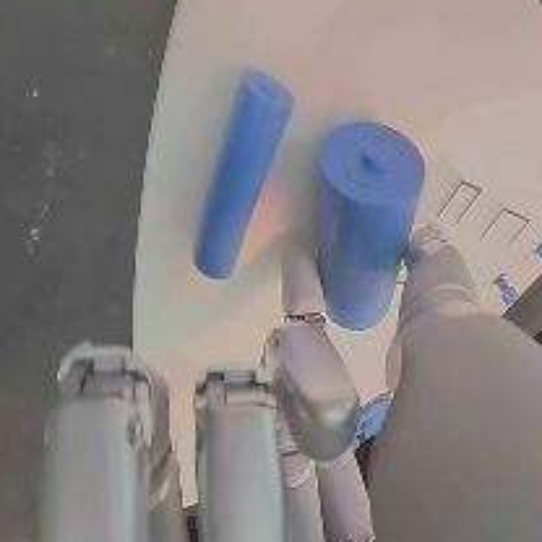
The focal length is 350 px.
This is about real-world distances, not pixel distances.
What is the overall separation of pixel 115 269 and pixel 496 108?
0.514ft

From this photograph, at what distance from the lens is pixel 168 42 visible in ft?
0.266

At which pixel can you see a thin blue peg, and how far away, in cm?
[241, 173], 9.3 cm

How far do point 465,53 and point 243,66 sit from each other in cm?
7.6

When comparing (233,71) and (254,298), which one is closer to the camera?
(233,71)

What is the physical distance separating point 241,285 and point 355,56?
0.081 metres

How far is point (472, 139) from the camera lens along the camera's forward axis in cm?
13.4

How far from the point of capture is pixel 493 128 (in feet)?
0.436

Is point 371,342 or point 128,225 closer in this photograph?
point 128,225

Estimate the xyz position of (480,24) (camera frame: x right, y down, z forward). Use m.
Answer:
(0.065, -0.071, 0.097)

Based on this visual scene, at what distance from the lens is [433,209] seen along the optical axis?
0.467ft

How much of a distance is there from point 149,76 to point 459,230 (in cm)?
13.9

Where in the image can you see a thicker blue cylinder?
(366, 214)

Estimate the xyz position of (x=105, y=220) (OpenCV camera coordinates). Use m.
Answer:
(-0.052, -0.014, 0.108)

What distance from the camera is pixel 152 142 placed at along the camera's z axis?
9.5cm

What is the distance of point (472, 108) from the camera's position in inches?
4.79

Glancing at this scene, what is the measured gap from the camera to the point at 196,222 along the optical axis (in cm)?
11.7

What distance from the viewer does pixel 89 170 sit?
0.096m

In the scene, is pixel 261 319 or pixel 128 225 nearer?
pixel 128 225
